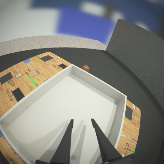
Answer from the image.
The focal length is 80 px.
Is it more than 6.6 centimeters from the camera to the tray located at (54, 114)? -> Yes
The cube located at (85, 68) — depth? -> The cube located at (85, 68) sits about 28.5 centimeters away.
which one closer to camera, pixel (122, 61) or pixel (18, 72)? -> Pixel (18, 72) sits closer.
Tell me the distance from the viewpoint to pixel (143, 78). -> Close to 44.2 centimeters.
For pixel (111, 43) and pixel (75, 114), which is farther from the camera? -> Pixel (111, 43) lies farther out.
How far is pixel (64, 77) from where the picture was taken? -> Around 24.1 centimeters.
